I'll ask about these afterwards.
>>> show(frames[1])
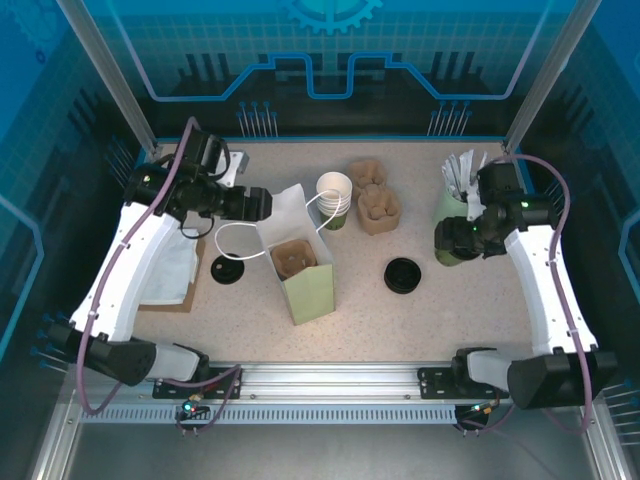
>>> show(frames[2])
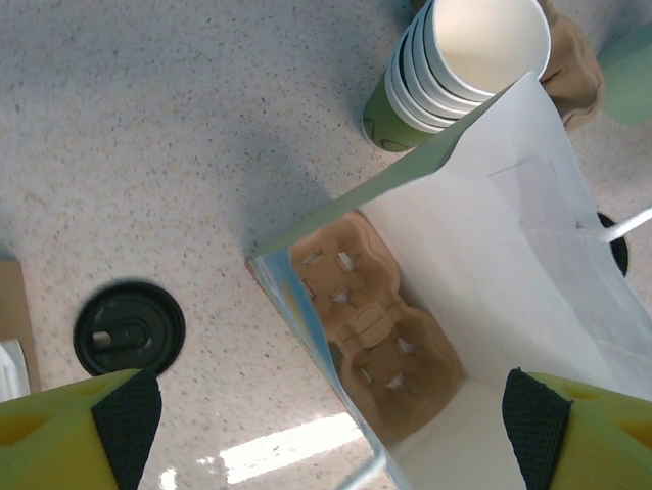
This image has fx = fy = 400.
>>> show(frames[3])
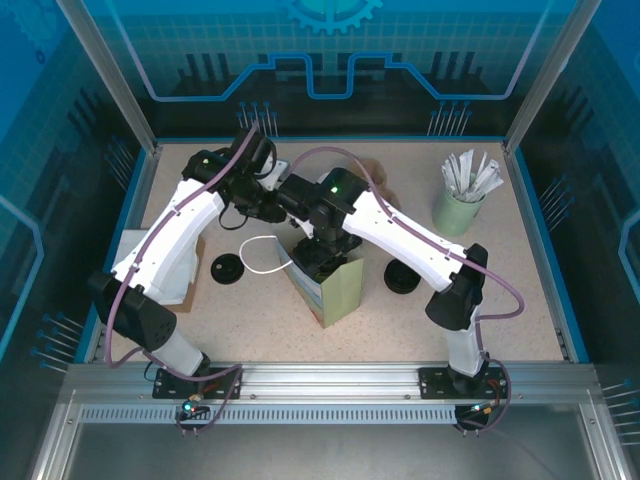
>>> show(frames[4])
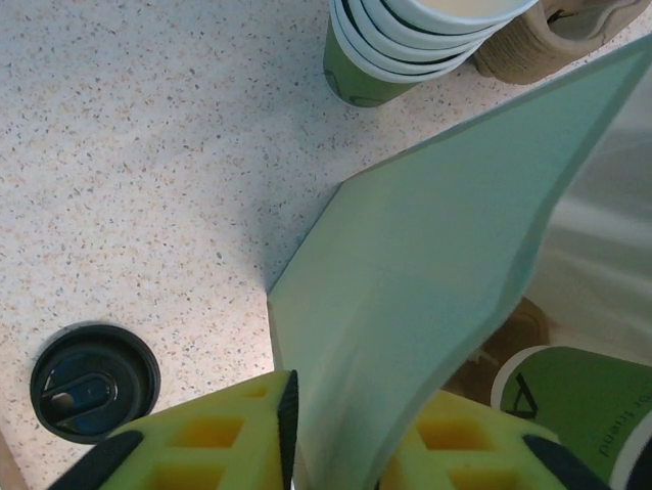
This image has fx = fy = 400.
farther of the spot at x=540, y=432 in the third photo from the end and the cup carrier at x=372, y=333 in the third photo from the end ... The cup carrier at x=372, y=333 in the third photo from the end
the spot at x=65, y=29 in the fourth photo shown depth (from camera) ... 28.5 centimetres
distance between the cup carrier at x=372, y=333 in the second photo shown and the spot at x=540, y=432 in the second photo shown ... 27.7 centimetres
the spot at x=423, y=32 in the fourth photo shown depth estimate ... 16.9 centimetres
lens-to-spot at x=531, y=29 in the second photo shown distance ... 26.6 centimetres
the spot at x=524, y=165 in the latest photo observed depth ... 7.2 centimetres
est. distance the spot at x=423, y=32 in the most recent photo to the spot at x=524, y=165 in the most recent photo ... 12.4 centimetres
